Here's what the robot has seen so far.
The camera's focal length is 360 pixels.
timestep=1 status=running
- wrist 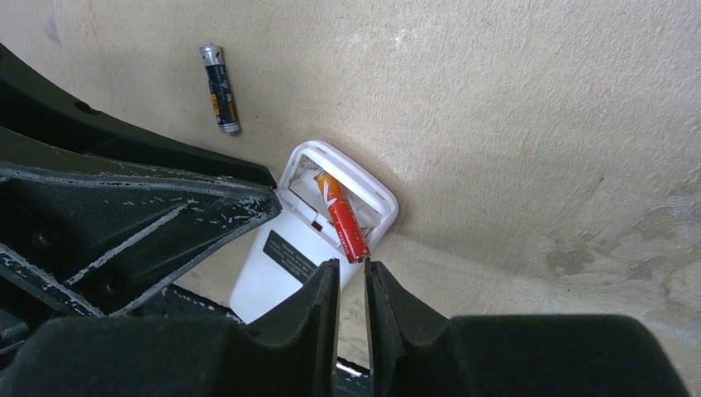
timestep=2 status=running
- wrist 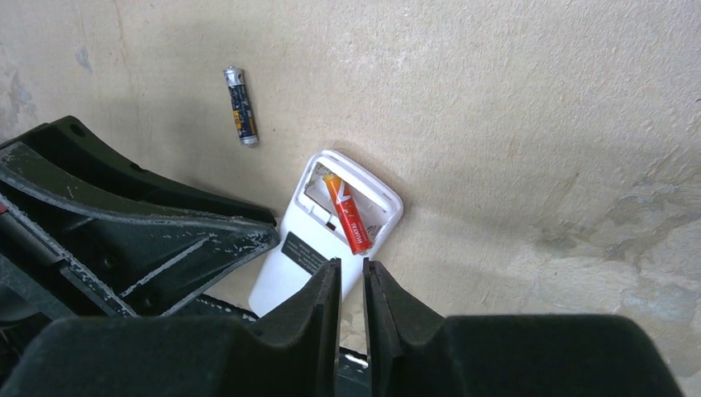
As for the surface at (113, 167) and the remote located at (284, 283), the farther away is the remote located at (284, 283).
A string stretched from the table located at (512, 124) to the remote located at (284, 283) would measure 153 millimetres.
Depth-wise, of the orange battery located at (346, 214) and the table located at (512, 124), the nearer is the table.
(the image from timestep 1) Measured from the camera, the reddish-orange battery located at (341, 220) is 154 millimetres away.
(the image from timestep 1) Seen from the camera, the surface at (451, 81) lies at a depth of 134 millimetres.
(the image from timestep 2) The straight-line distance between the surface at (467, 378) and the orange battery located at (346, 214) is 147 millimetres.
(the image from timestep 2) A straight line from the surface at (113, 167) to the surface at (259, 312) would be 123 millimetres long.
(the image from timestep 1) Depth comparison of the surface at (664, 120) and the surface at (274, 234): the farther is the surface at (274, 234).
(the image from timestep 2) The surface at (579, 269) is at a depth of 156 millimetres.
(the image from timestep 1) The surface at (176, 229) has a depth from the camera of 142 millimetres.
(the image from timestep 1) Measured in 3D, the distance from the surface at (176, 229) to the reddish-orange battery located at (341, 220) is 66 millimetres.
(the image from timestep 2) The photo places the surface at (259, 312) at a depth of 240 millimetres.
